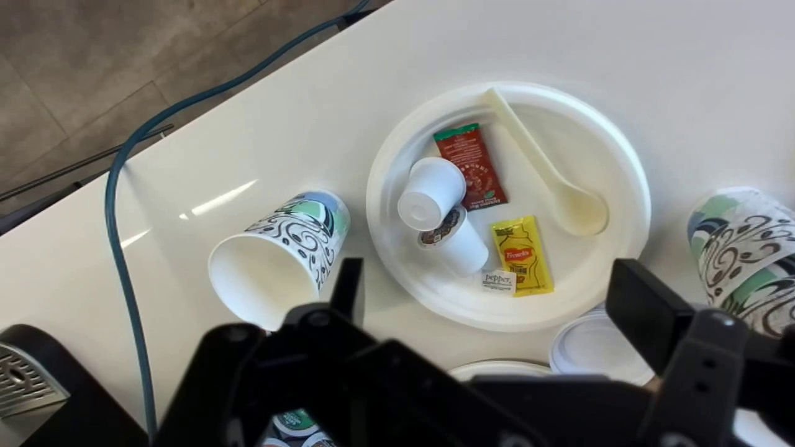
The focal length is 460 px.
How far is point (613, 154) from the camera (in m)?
0.332
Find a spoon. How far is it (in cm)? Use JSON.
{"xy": [549, 171], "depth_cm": 35.5}
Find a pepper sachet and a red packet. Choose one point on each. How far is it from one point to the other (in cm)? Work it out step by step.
Pepper sachet: pixel (497, 280), depth ~ 42.0 cm
Red packet: pixel (472, 167), depth ~ 37.0 cm
Gap in the image plane ~ 10.3 cm
Depth gap = 42.0 - 37.0 = 5.0 cm
Distance = sqrt(gap in the image plane**2 + depth gap**2) = sqrt(10.3**2 + 5.0**2) = 11.4 cm
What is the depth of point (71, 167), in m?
1.649
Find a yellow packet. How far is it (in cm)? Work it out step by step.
Pixel: (523, 256)
Edge pixels: (501, 263), (543, 252)
Apparent span = sqrt((543 - 501)**2 + (263 - 252)**2) = 43 px
Real span ~ 3.7 cm
Distance = focal length * real span / apparent span = 460 * 3.7 / 43 = 39.6 cm
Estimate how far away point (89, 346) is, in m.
0.643
